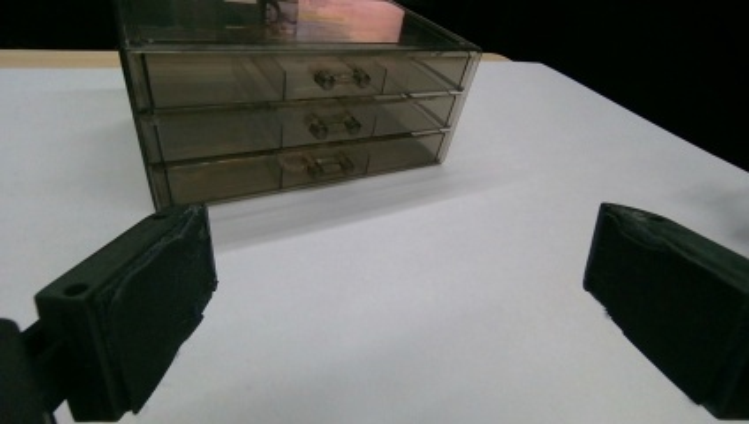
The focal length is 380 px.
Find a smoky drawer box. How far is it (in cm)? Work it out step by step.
Location: (294, 115)
Opposite edges: (131, 105), (463, 105)
Size in pixels = 463 - 131 = 332 px
Real size ~ 23.2 cm
Depth = focal length * real size / size in pixels = 380 * 23.2 / 332 = 26.6 cm
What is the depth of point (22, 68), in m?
0.347
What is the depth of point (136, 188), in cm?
25.6
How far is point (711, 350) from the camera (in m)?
0.062
